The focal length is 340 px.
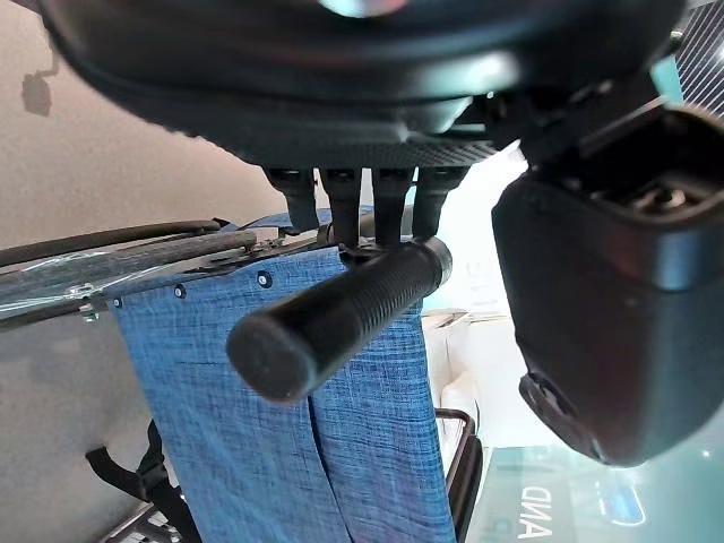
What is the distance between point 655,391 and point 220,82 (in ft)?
0.30

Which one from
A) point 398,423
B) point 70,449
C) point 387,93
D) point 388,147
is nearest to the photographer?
point 387,93

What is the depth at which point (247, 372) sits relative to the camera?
91mm

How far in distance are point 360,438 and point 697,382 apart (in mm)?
251

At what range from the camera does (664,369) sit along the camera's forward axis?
60mm

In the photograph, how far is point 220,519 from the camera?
39.9 cm

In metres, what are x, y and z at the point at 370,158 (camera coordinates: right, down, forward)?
(-0.002, -0.031, 0.085)

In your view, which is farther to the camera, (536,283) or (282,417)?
(282,417)

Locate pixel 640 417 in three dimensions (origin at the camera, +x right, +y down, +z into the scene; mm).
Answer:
(51, 26, 66)

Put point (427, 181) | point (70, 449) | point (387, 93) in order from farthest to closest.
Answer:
point (70, 449) > point (427, 181) > point (387, 93)

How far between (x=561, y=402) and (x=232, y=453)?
1.211 ft

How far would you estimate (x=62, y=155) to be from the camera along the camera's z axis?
660 millimetres

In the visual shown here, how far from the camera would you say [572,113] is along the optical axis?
5.5cm

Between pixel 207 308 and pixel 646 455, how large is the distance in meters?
0.34

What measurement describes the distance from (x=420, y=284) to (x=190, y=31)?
0.322ft

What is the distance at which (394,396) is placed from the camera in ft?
0.83

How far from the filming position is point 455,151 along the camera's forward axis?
7.9 cm

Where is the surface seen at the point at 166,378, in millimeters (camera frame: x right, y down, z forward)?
(-235, 107, 381)

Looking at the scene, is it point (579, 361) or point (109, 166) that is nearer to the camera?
point (579, 361)

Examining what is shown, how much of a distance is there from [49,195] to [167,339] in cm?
52.0

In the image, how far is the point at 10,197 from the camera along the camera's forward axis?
1.907 feet

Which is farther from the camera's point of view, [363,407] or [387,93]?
[363,407]

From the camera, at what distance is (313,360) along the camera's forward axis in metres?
0.08
